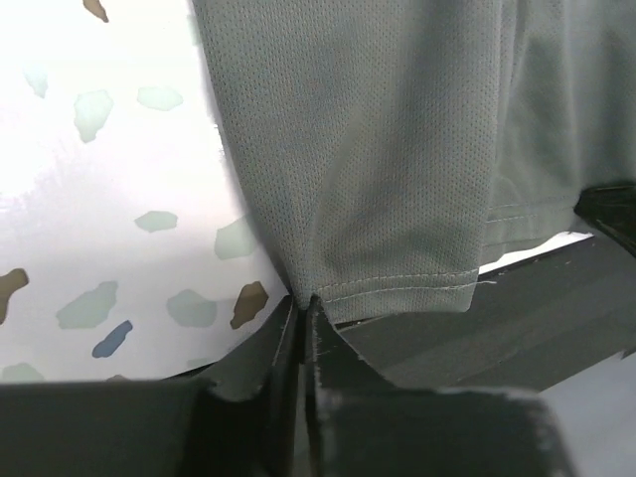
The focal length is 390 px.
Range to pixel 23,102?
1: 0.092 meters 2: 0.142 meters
1
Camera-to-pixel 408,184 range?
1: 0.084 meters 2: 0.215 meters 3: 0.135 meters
3
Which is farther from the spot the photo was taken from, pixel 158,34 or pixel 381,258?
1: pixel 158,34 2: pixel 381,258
2
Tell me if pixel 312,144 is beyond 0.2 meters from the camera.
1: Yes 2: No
2
